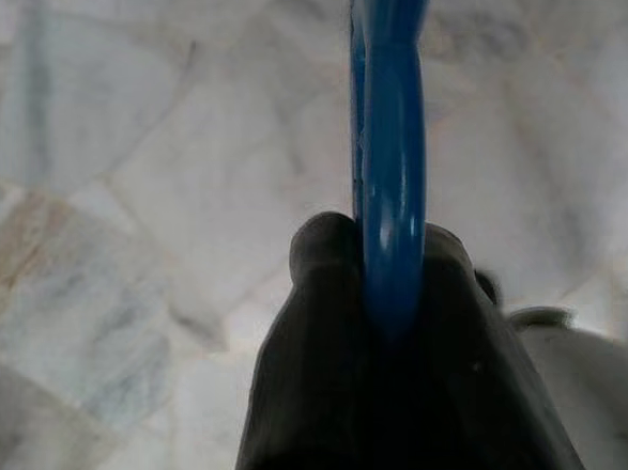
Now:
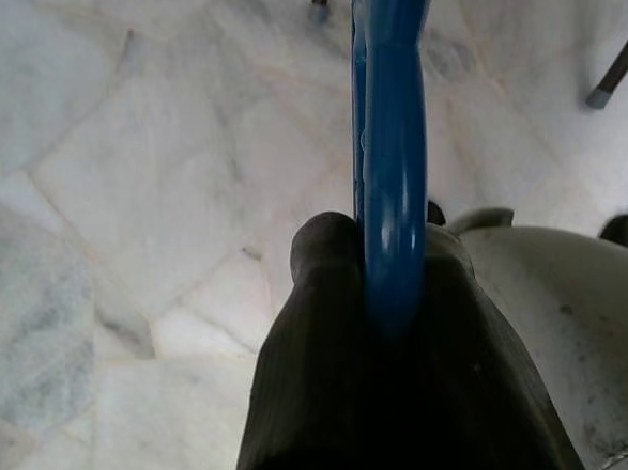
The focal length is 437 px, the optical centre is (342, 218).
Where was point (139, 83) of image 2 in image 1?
[203, 89]
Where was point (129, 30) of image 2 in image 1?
[193, 41]
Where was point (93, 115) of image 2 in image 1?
[162, 123]
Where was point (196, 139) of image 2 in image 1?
[258, 137]
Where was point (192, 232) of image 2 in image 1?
[258, 227]
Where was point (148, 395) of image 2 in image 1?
[222, 389]
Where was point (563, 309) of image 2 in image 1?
moved
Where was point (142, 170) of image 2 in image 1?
[209, 171]
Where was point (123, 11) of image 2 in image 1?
[186, 23]
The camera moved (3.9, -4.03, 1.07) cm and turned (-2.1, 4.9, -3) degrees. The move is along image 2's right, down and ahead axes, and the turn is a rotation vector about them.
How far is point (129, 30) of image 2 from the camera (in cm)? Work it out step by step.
Match in image 1: (193, 41)
Lens distortion: small
Without the rotation = (193, 41) rotated by (2.1, -4.9, 3) degrees = (158, 7)
Parallax in x = 158 - 129 = 29 px
Pixels from centre = 158 - 342 = -184 px
Depth = (focal length * move right - pixels from centre * move ahead) / parallax = (437 * 3.9 - (-184) * 1.07) / 29 = (1704.3 - (-196.88)) / 29 = 1901.18 / 29 = 65.6 cm
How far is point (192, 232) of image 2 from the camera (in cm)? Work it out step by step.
Match in image 1: (258, 227)
Lens distortion: small
Without the rotation = (258, 227) rotated by (2.1, -4.9, 3) degrees = (219, 206)
Parallax in x = 219 - 192 = 27 px
Pixels from centre = 219 - 342 = -123 px
Depth = (focal length * move right - pixels from centre * move ahead) / parallax = (437 * 3.9 - (-123) * 1.07) / 27 = (1704.3 - (-131.61)) / 27 = 1835.91 / 27 = 68.0 cm
